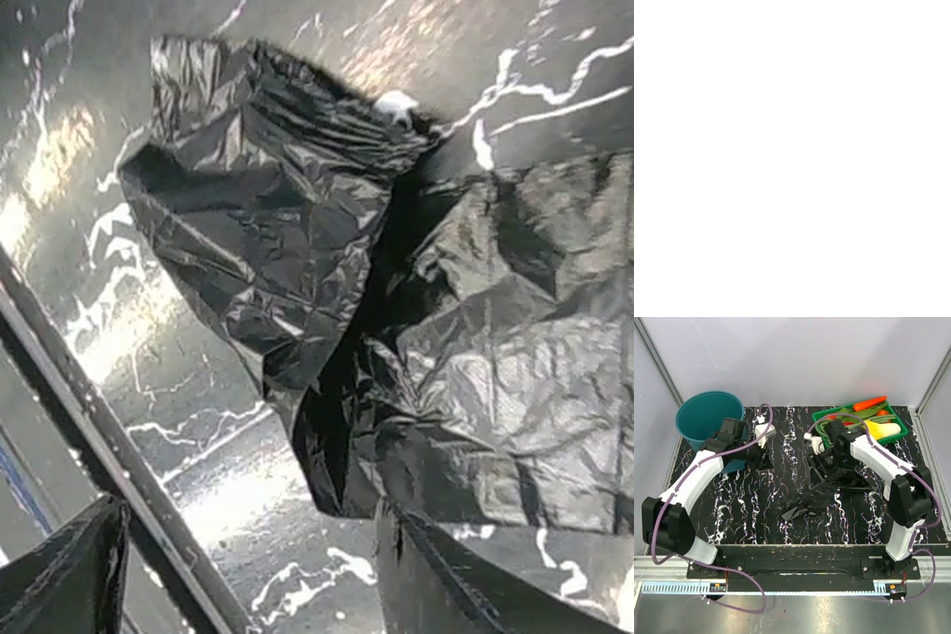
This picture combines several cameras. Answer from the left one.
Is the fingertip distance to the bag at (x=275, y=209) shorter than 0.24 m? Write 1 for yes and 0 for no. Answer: 1
